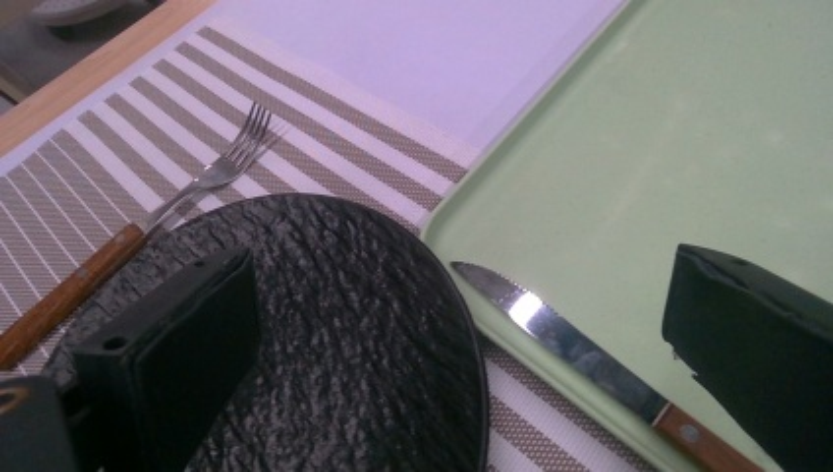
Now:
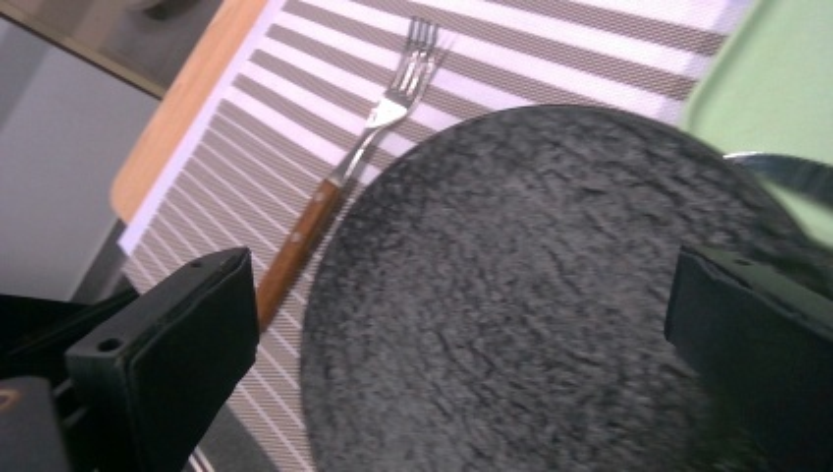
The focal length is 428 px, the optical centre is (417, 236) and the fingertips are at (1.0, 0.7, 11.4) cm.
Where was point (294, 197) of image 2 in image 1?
[99, 233]
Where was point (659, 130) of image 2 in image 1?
[401, 233]
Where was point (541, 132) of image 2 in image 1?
[320, 217]
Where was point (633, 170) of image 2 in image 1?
[379, 259]
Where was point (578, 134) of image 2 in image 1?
[348, 225]
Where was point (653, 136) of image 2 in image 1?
[397, 236]
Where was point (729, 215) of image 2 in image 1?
[432, 305]
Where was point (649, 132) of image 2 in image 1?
[395, 233]
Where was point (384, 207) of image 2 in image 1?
[173, 257]
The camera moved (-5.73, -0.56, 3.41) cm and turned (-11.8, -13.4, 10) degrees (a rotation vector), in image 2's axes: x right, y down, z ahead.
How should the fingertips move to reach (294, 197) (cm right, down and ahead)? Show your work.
Match in image 1: (99, 233)
Lens distortion: small
Corrected for the turn = (99, 233) rotated by (11.8, 13.4, -10) degrees = (228, 191)
Parallax in x = 228 − 294 = -66 px
Pixels from centre = 228 − 417 = -189 px
Depth = (focal length × move right − pixels from centre × move ahead) ÷ parallax = (428 × (-5.73) − (-189) × 3.41) ÷ (-66) = (-2452.44 − (-644.49)) ÷ (-66) = -1807.95 ÷ (-66) = 27.4 cm
Right of the camera = (x − centre x) × depth ÷ focal length = (294 − 417) × 27.4 ÷ 428 = -7.9 cm
Down from the camera = (y − centre y) × depth ÷ focal length = (197 − 236) × 27.4 ÷ 428 = -2.5 cm
Offset = (right, down, depth) − fingertips = (-7.9, -2.5, 27.4) − (1.0, 0.7, 11.4) = (-8.9, -3.2, 16.0) cm
Between the fingers? no
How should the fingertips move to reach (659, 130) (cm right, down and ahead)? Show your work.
Match in image 1: (401, 233)
Lens distortion: small
Corrected for the turn = (401, 233) rotated by (11.8, 13.4, -10) degrees = (495, 137)
Parallax in x = 495 − 659 = -164 px
Pixels from centre = 495 − 417 = 78 px
Depth = (focal length × move right − pixels from centre × move ahead) ÷ parallax = (428 × (-5.73) − 78 × 3.41) ÷ (-164) = (-2452.44 − 265.98) ÷ (-164) = -2718.42 ÷ (-164) = 16.6 cm
Right of the camera = (x − centre x) × depth ÷ focal length = (659 − 417) × 16.6 ÷ 428 = 9.4 cm
Down from the camera = (y − centre y) × depth ÷ focal length = (130 − 236) × 16.6 ÷ 428 = -4.1 cm
Offset = (right, down, depth) − fingertips = (9.4, -4.1, 16.6) − (1.0, 0.7, 11.4) = (8.4, -4.8, 5.2) cm
Between the fingers? no
